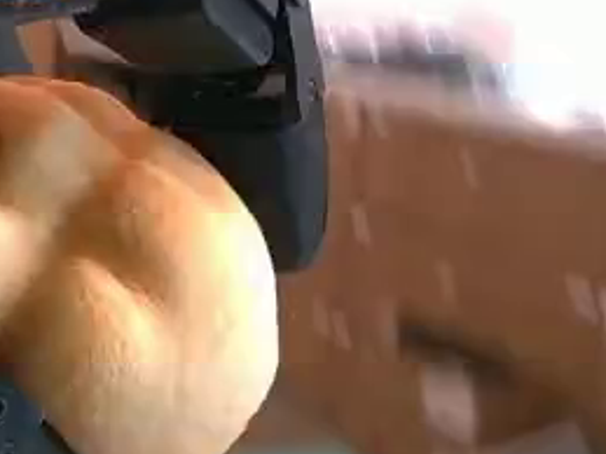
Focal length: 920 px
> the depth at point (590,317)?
6.4 feet
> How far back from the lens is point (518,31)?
7.6 feet
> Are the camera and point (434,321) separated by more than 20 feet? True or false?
False
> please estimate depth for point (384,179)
7.5 feet
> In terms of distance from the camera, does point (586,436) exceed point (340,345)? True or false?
False
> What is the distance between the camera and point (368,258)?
7.6 feet
